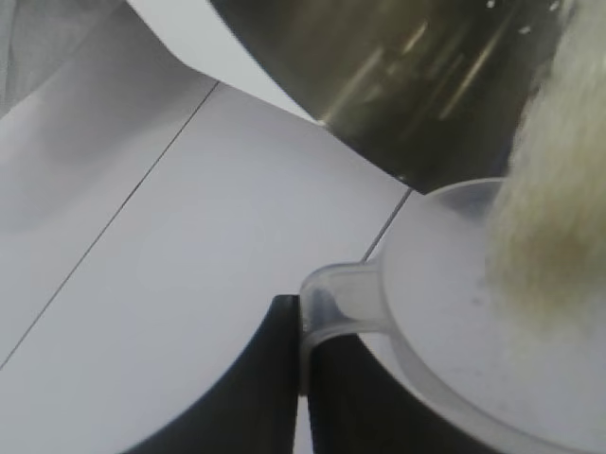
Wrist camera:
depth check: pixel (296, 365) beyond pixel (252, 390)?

Yep

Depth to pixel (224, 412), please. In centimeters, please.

7.1 cm

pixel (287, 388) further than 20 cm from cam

Nope

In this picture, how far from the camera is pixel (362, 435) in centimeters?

6.5 cm

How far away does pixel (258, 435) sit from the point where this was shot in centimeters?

6.5 cm

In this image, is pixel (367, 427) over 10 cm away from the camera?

Nope

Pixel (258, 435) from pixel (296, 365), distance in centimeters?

3.9 cm

